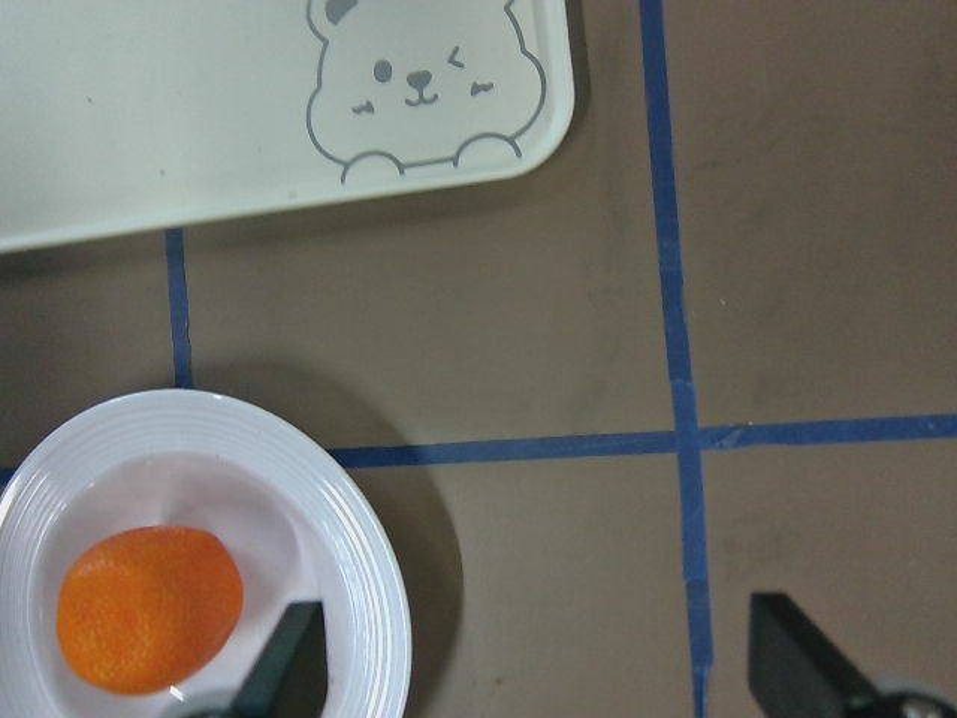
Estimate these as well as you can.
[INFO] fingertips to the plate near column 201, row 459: 224 millimetres
